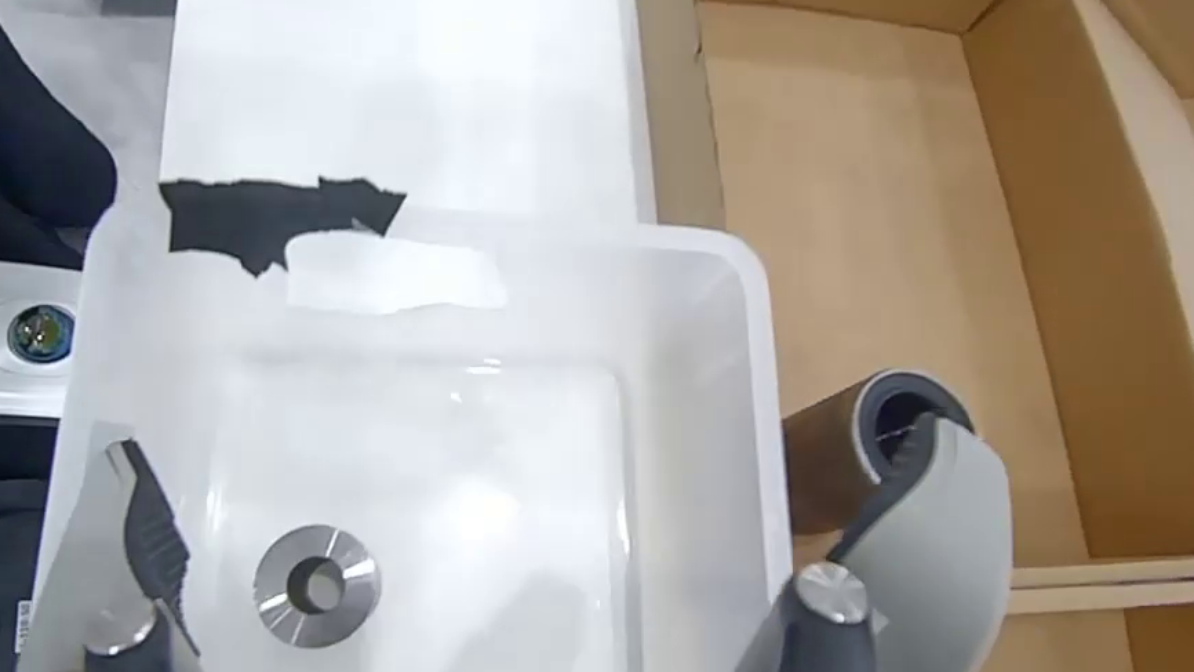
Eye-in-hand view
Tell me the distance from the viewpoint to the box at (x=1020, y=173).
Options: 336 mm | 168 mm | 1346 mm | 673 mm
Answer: 336 mm
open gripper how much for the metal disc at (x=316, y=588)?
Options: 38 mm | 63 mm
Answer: 38 mm
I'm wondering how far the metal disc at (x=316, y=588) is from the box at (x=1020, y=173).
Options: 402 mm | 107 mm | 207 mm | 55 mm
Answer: 402 mm
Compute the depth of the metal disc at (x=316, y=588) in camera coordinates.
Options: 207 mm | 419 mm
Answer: 207 mm
